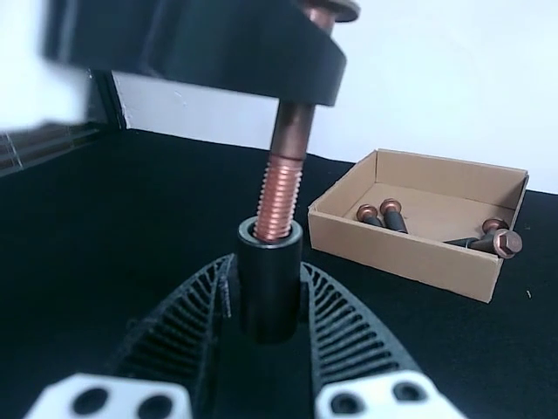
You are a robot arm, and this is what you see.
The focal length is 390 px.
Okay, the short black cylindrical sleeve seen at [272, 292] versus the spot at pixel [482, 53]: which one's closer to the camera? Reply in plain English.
Out of the short black cylindrical sleeve seen at [272, 292] and the spot at pixel [482, 53], closest to the camera is the short black cylindrical sleeve seen at [272, 292].
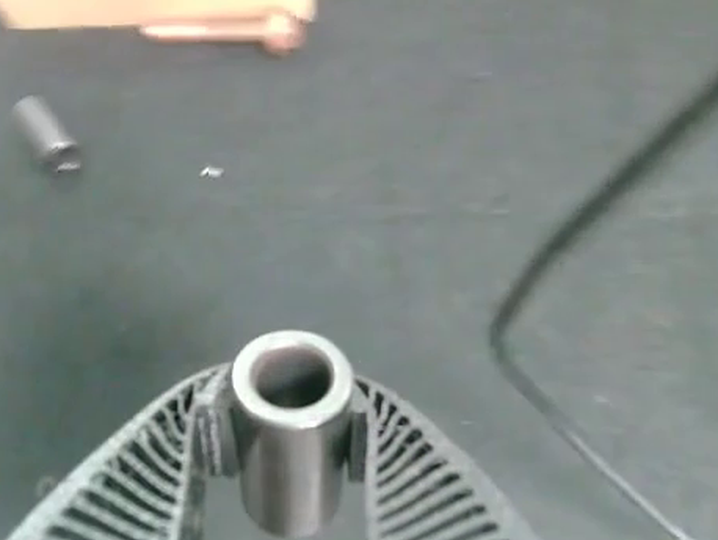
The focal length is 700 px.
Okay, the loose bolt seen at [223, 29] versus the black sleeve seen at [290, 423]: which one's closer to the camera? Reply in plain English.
Out of the loose bolt seen at [223, 29] and the black sleeve seen at [290, 423], closest to the camera is the black sleeve.
